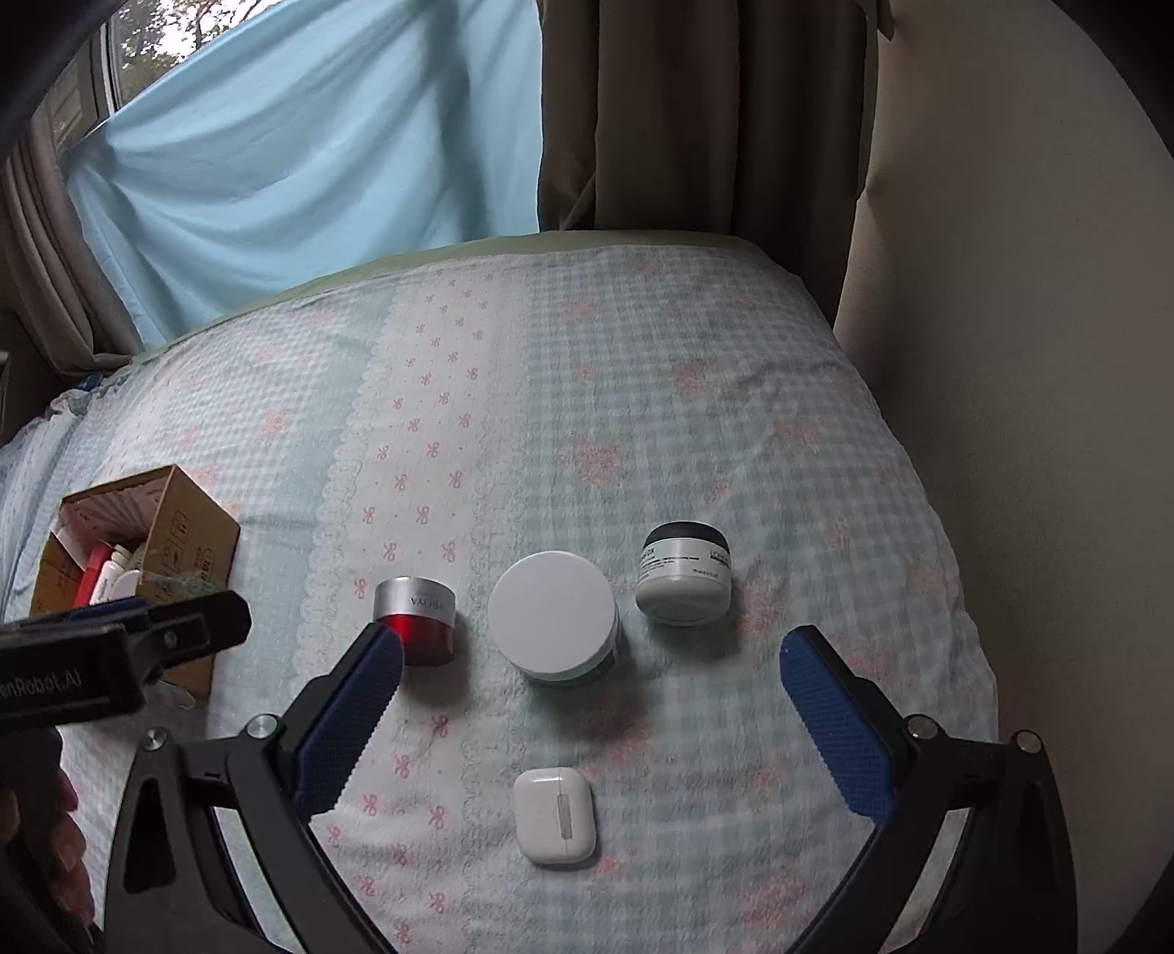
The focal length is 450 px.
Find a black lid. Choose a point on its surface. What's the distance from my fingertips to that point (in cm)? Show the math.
Where the fingertips would meet: pixel (591, 627), depth ≈ 12.9 cm
Black lid: pixel (687, 532), depth ≈ 24.7 cm
Forward = object depth - fingertip depth = 24.7 - 12.9 = 11.8 cm
Right of the fingertips ≈ 5.4 cm
Down from the fingertips ≈ -2.0 cm
Straight-line distance = √(forward² + right² + down²) = √(11.8² + 5.4² + (-2.0)²) = 13.1 cm
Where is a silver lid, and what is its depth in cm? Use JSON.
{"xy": [412, 597], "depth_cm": 24.2}
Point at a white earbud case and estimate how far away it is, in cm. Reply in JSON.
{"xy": [555, 815], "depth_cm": 19.7}
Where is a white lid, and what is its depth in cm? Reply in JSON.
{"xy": [555, 617], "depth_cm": 22.3}
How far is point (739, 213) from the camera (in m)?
0.57
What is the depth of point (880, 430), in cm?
36.0
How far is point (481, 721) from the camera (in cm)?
24.3
